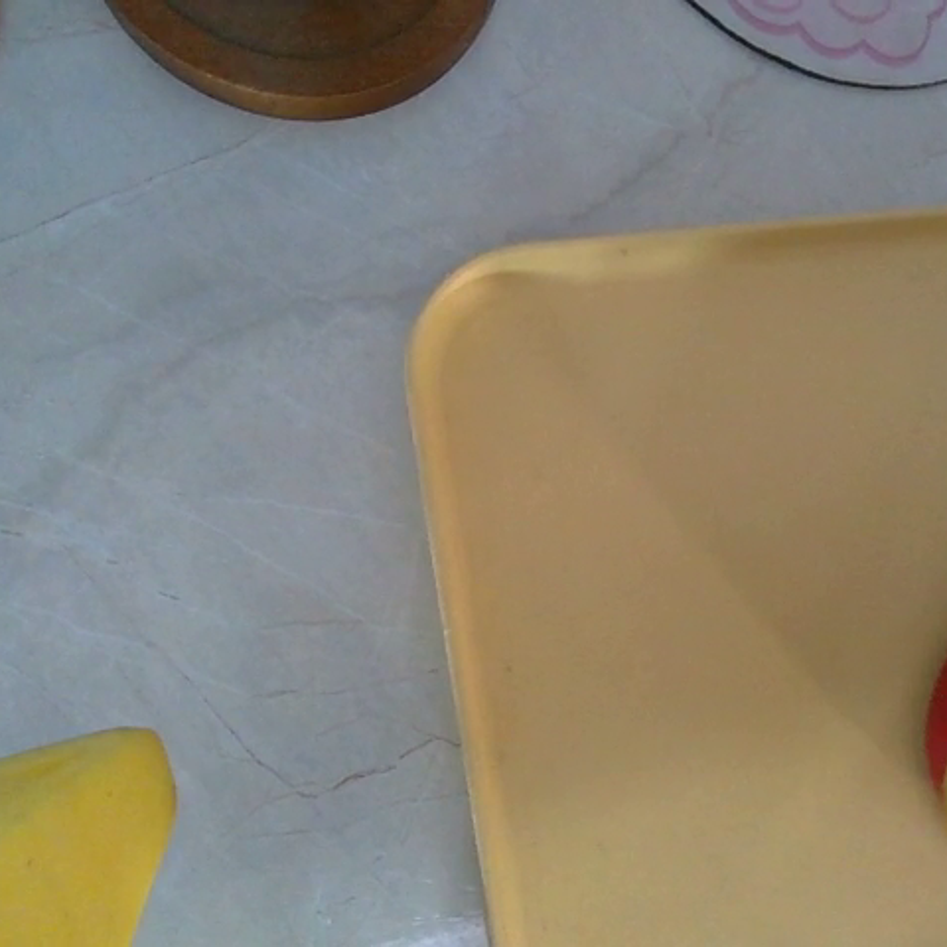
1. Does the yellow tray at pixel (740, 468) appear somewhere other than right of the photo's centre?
No.
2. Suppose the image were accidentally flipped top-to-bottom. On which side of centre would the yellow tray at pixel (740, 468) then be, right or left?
Right.
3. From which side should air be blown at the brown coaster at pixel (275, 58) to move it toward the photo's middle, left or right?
Left.
